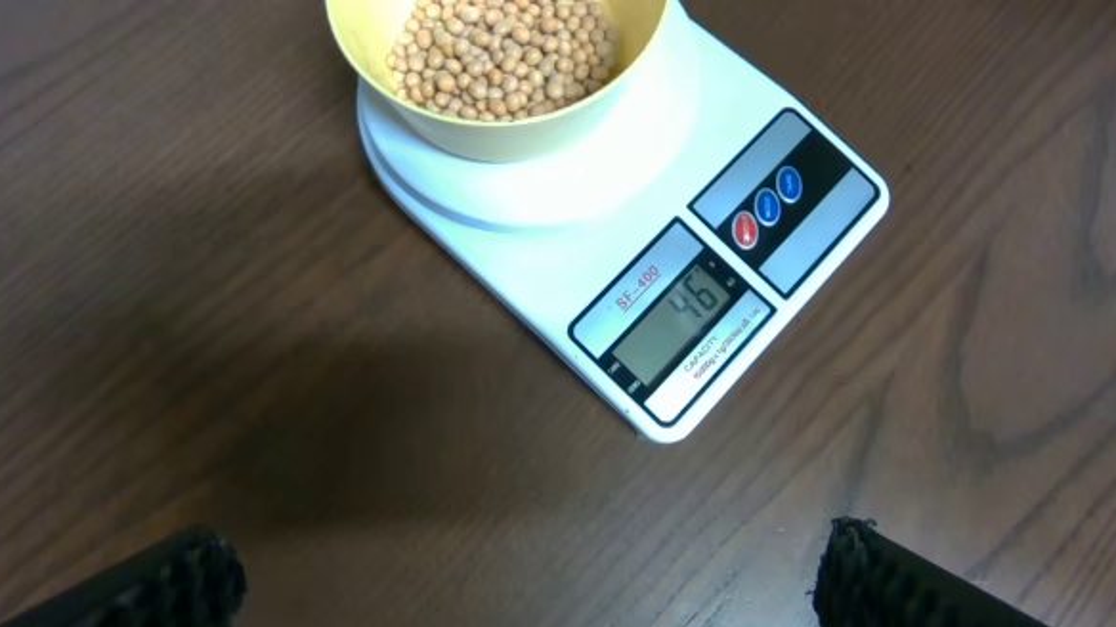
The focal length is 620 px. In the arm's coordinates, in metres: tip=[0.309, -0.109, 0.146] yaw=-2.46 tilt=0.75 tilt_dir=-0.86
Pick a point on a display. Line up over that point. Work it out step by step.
Display: at (692, 304)
Where the gripper would land: (540, 546)
Offset right in the picture ≈ 0.059 m
Offset up in the picture ≈ 0.092 m
Picture right, in the arm's axes = (cos(yaw), sin(yaw)) = (cos(-2.46), sin(-2.46)) = (-0.777, -0.630)
Picture up, in the arm's axes = (-sin(yaw), cos(yaw)) = (0.630, -0.777)
Move = offset right * picture right + offset up * picture up = 0.059 * (-0.777, -0.630) + 0.092 * (0.630, -0.777) = (0.012, -0.109) m
Target = tip + move = (0.309, -0.109) + (0.012, -0.109) = (0.321, -0.218) m
Distance to move = sqrt(0.012^2 + (-0.109)^2) = 0.110 m
Lined up already (within 0.02 m)? 0.110 >= 0.02, so no
